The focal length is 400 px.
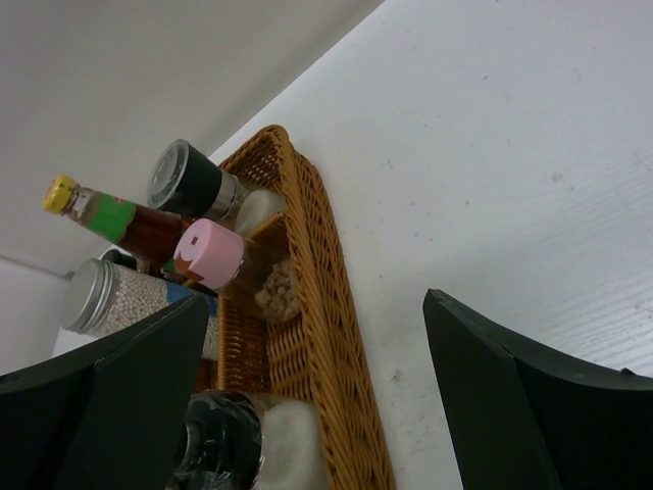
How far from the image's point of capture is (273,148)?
424mm

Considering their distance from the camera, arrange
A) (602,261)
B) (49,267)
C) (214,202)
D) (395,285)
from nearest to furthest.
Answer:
(602,261)
(395,285)
(214,202)
(49,267)

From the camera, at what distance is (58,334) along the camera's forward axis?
78.9 cm

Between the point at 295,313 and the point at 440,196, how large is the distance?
15.5cm

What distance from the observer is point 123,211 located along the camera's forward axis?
0.350m

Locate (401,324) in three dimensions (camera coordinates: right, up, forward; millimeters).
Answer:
(54, -56, 296)

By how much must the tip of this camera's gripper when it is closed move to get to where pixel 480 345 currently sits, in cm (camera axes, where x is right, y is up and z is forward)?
(4.0, -0.3, -5.6)

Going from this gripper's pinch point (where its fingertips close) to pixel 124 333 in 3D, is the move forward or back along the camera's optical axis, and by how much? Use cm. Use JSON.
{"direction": "back", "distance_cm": 4.6}

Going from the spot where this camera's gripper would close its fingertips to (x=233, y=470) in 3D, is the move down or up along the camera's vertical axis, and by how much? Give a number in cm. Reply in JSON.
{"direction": "down", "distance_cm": 8.8}

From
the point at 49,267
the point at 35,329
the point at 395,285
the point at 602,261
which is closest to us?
the point at 602,261

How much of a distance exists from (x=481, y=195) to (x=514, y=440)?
0.242 metres

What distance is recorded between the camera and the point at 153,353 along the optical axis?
0.103 meters

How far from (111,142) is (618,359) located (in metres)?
0.690

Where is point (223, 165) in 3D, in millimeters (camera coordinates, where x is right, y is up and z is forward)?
(-116, 92, 445)

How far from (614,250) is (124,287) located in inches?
13.09

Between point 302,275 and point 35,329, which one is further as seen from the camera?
point 35,329

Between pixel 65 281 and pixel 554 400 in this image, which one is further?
pixel 65 281

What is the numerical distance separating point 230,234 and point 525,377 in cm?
26.7

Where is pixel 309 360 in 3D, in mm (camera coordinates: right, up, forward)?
(-12, -72, 258)

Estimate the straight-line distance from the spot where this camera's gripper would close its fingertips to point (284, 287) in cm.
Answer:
19.3

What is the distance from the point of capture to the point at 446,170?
32.3 cm

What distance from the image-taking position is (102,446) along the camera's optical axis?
0.080m

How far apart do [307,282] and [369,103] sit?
231 millimetres

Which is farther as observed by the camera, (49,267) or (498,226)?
(49,267)

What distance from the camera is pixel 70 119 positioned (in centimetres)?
58.9

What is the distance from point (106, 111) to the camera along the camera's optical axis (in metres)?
0.586

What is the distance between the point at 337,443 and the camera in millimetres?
219
